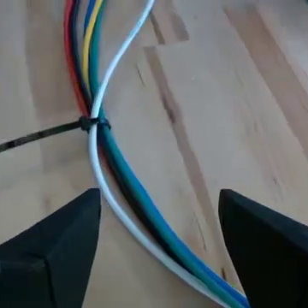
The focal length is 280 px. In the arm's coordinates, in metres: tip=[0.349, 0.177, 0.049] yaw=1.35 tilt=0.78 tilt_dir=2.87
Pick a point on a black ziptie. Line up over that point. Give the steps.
Black ziptie: pixel (84, 123)
Going straight down, the gripper lands at: (149, 227)
Error right in the image ≈ -0.043 m
Error up in the image ≈ 0.067 m
Image right, in the arm's axes = (cos(yaw), sin(yaw)) = (cos(1.35), sin(1.35)) = (0.219, 0.976)
Image up, in the arm's axes = (-sin(yaw), cos(yaw)) = (-0.976, 0.219)
Move = error right × image right + error up × image up = -0.043 × (0.219, 0.976) + 0.067 × (-0.976, 0.219) = (-0.075, -0.027) m
Goal = tip + move = (0.349, 0.177) + (-0.075, -0.027) = (0.274, 0.150) m
Distance to move = √((-0.075)² + (-0.027)²) = 0.080 m
Already lined up (within 0.02 m)? 0.080 ≥ 0.02, so no
